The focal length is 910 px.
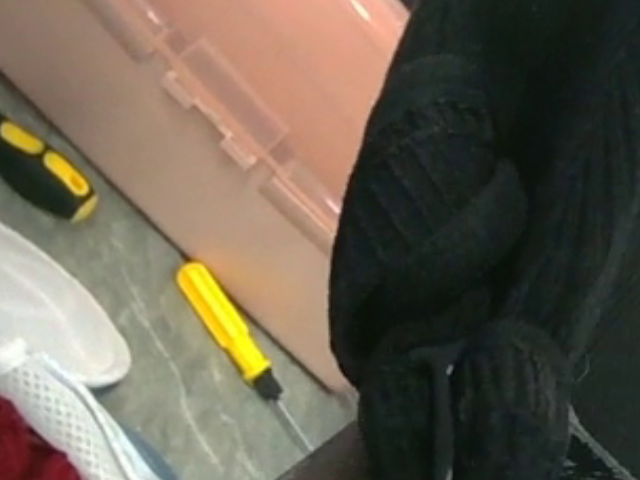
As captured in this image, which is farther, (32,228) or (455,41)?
(32,228)

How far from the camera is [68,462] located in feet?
1.175

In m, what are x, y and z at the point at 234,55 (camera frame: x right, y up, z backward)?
(-0.044, 0.102, -0.529)

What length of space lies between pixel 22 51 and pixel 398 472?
52.8 cm

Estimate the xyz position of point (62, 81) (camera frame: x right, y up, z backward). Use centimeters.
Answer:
(-14.3, 9.1, -56.9)

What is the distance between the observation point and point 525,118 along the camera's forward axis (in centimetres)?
11.5

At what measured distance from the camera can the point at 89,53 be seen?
1.801 feet

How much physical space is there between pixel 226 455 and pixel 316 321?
0.107 m

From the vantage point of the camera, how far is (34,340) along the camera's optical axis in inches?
15.99

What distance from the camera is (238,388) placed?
585mm

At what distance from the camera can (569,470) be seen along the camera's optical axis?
8.8 cm

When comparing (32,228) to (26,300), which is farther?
(32,228)

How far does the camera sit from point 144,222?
0.610 m

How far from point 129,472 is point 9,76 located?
0.306 meters

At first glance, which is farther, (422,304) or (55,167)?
(55,167)

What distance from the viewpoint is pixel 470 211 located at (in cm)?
10.4

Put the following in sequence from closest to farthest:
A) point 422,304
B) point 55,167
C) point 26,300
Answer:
1. point 422,304
2. point 26,300
3. point 55,167

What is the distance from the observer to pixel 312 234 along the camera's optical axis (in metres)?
0.558

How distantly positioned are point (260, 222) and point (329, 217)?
0.044m

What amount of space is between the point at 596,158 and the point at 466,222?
0.058 feet

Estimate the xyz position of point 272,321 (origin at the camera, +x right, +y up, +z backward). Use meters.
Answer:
(-0.028, -0.054, -0.621)

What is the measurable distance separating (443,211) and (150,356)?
0.462 metres

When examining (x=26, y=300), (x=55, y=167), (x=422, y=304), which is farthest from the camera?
(x=55, y=167)
